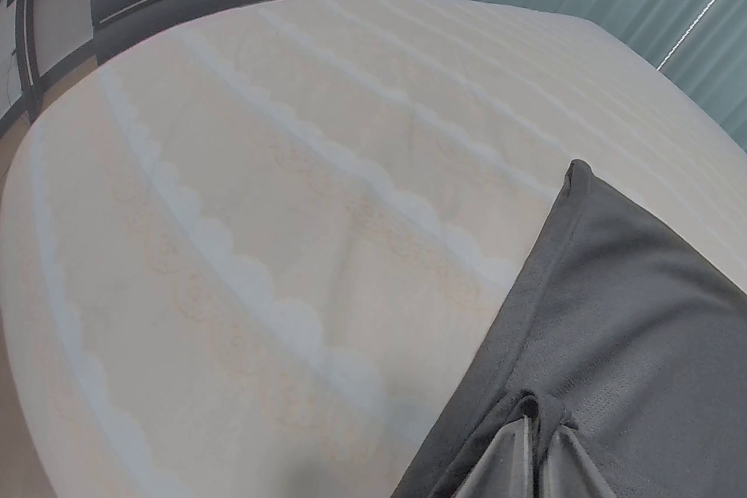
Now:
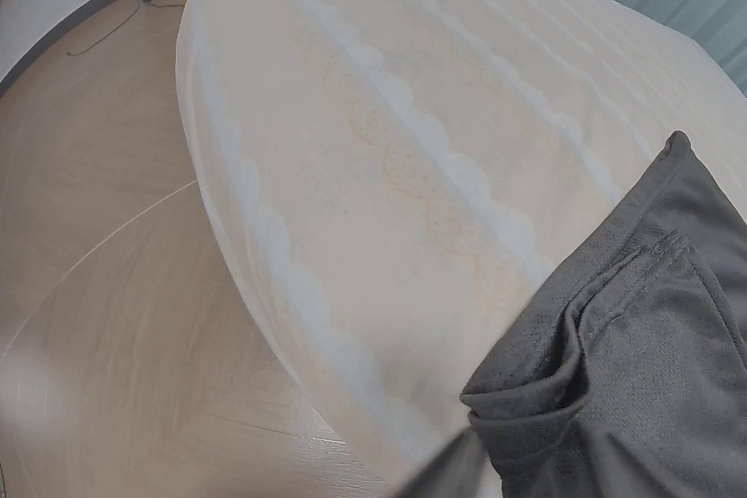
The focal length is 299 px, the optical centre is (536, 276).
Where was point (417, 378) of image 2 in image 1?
moved
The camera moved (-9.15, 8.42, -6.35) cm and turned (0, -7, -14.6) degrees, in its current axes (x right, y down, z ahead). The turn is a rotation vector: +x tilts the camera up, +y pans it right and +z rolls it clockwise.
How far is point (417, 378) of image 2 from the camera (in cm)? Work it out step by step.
Same point in image 1: it moved, so can't triangulate
Estimated depth ≈ 8.6 cm
